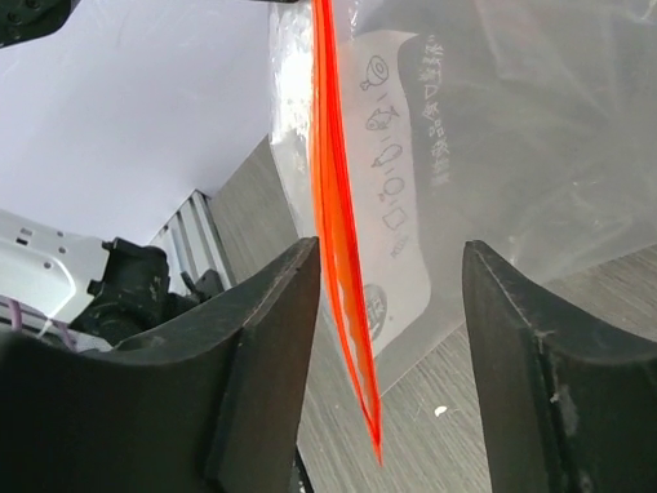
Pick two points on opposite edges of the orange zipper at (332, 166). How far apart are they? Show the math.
Physical span ≈ 1.1 cm
Opposite edges: (311, 169), (346, 165)
Span in pixels = √((346 - 311)² + (169 - 165)²) = 35 px
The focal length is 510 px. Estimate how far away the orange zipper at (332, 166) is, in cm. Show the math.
Depth = focal length × physical span / span in pixels = 510 × 1.1 / 35 = 16.0 cm
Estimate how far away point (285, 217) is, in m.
0.594
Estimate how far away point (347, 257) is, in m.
0.165
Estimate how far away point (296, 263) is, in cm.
12.0
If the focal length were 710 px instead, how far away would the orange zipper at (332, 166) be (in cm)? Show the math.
Depth = focal length × physical span / span in pixels = 710 × 1.1 / 35 = 22.3 cm
